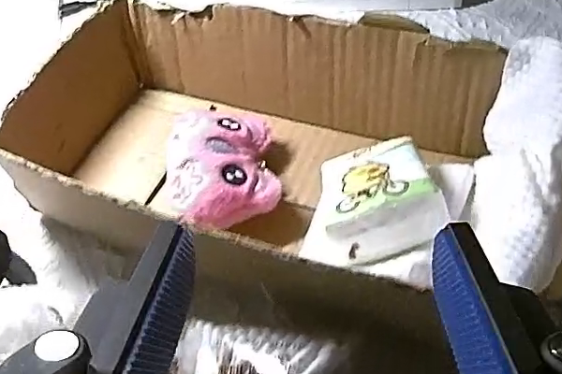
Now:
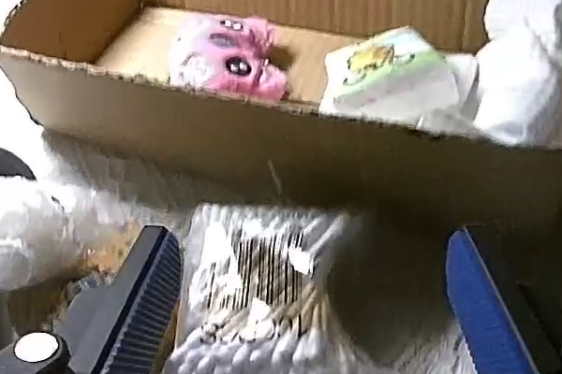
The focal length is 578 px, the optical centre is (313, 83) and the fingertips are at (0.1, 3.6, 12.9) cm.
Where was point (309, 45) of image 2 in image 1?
[307, 143]
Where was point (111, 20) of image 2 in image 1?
[111, 100]
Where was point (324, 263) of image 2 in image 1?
out of view
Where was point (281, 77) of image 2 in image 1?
[277, 183]
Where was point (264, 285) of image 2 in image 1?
out of view
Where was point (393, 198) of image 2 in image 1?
[381, 325]
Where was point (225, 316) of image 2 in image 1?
out of view
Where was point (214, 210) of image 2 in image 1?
[206, 329]
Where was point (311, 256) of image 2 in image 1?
out of view
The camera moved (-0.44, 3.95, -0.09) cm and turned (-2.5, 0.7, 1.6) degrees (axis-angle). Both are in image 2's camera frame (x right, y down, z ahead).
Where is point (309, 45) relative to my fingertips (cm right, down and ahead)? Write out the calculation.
In image 1: (307, 143)
Lens distortion: small
Corrected for the turn = (307, 143) rotated by (2.5, -0.7, -1.6) degrees = (301, 118)
Parallax in y = 118 − 45 = 73 px
Pixels from centre = 118 − 83 = 35 px
Depth = (focal length × move down − pixels from centre × move ahead) / parallax = (578 × 3.95 − 35 × (-0.09)) / 73 = (2283.1 − (-3.15)) / 73 = 2286.25 / 73 = 31.3 cm
Right of the camera = (x − centre x) × depth / focal length = (309 − 313) × 31.3 / 578 = -0.2 cm
Down from the camera = (y − centre y) × depth / focal length = (45 − 83) × 31.3 / 578 = -2.1 cm
Offset = (right, down, depth) − fingertips = (-0.2, -2.1, 31.3) − (0.1, 3.6, 12.9) = (-0.3, -5.7, 18.4) cm
Between the fingers? no
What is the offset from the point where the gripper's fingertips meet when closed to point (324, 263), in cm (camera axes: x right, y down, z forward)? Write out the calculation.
In image 1: out of view, so can't triangulate
Depth by eye ≈ 18.6 cm
Right of the camera ≈ 0.4 cm
Down from the camera ≈ 6.0 cm
Offset = (right, down, depth) − fingertips = (0.4, 6.0, 18.6) − (0.1, 3.6, 12.9) = (0.3, 2.4, 5.7) cm
Between the fingers? no
